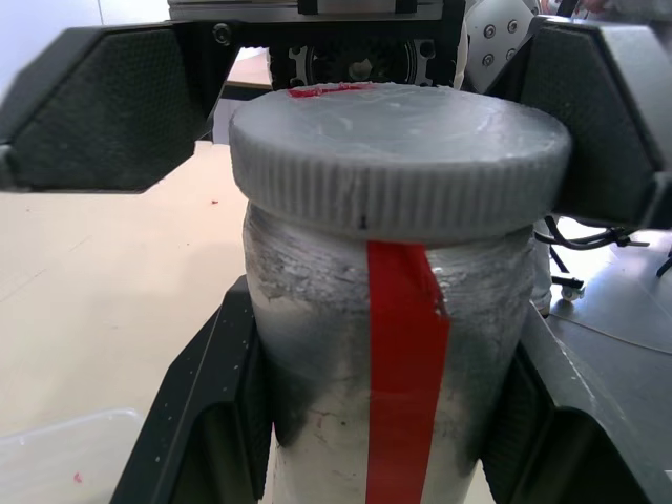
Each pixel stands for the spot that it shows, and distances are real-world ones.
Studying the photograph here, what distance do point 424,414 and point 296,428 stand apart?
2.2cm

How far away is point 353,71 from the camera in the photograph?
0.384 feet

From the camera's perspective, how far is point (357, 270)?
0.177 ft

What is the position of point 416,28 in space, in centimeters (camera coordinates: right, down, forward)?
(2.1, -5.7, 10.5)

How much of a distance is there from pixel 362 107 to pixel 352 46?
0.055 meters

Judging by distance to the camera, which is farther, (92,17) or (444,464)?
(92,17)

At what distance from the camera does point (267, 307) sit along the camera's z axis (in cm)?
6.1

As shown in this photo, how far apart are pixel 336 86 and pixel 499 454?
0.228ft

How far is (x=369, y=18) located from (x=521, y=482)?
0.105 meters

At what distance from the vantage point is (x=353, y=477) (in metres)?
0.068

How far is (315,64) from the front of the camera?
11.4 cm

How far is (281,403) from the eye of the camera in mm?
68

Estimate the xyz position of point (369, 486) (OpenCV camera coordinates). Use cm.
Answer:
(0.6, 3.9, 6.8)

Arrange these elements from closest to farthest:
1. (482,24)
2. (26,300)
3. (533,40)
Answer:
(533,40), (482,24), (26,300)

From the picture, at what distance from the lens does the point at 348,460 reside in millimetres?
66

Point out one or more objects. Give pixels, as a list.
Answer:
- box (63, 458)

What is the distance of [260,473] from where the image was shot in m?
0.070

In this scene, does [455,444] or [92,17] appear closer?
[455,444]
